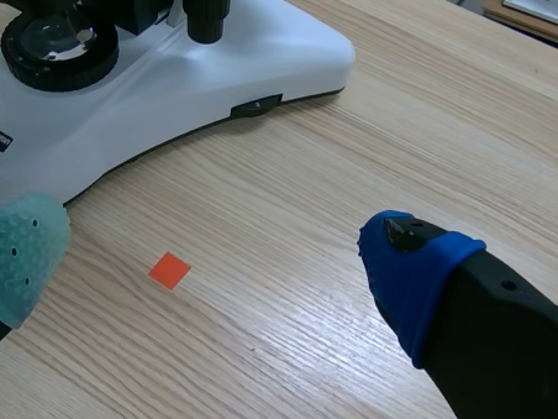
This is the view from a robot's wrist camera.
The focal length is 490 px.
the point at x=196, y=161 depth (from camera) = 35 centimeters.
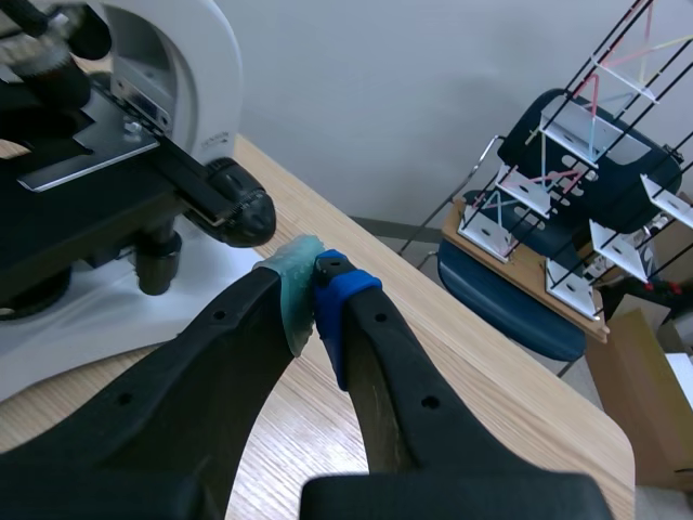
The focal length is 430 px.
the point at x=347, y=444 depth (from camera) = 37 centimeters.
